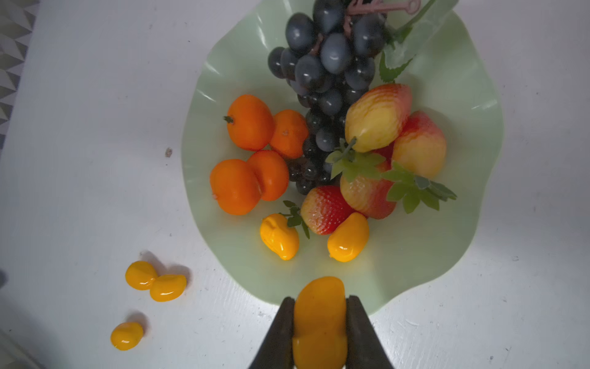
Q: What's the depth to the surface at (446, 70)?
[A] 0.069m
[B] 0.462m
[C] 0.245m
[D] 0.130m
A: [D] 0.130m
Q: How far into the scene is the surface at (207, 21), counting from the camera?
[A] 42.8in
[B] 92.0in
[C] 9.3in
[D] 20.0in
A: [C] 9.3in
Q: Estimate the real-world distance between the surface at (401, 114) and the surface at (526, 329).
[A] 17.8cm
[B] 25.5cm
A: [A] 17.8cm
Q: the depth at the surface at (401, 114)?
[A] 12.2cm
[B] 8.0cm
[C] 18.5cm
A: [A] 12.2cm
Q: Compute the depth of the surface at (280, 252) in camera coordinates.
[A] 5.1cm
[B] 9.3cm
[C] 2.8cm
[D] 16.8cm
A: [D] 16.8cm
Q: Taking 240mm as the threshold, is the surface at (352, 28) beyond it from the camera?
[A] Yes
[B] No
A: [B] No
